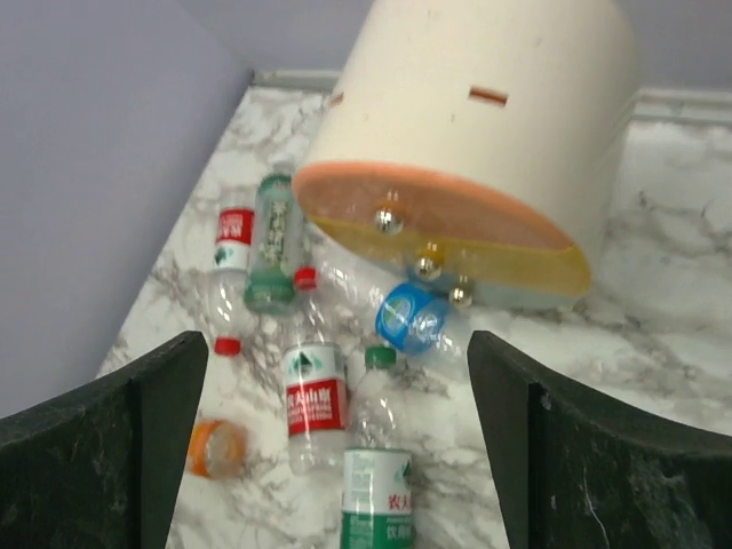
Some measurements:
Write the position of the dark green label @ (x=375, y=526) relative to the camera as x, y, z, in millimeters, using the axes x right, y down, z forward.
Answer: (16, 210, 416)
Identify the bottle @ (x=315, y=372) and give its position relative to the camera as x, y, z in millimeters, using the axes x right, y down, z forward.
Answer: (-43, 96, 505)
